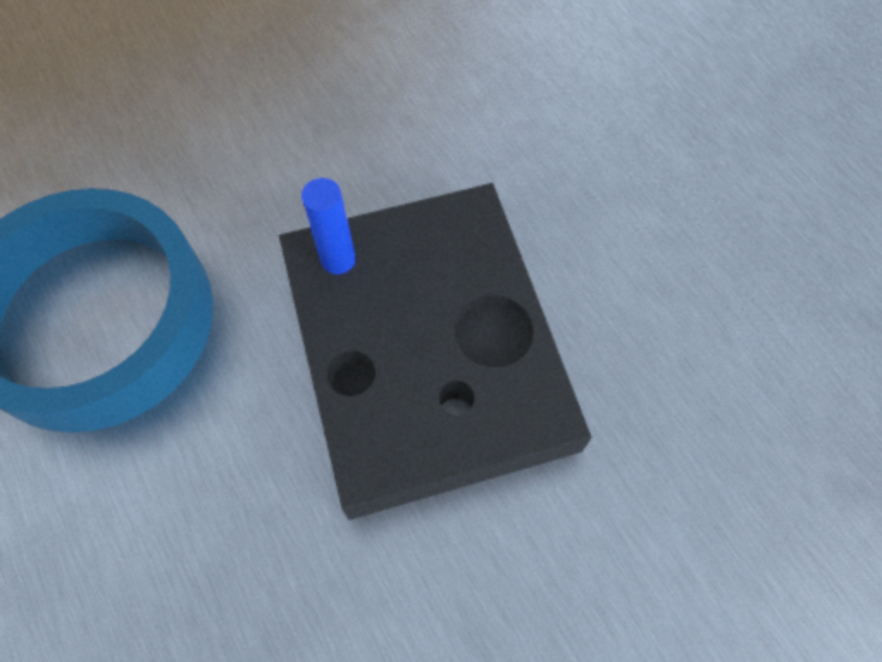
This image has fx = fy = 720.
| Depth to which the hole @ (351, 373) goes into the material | 12mm |
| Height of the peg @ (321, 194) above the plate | 43mm |
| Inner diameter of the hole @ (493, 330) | 30mm |
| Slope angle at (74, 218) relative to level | 89° |
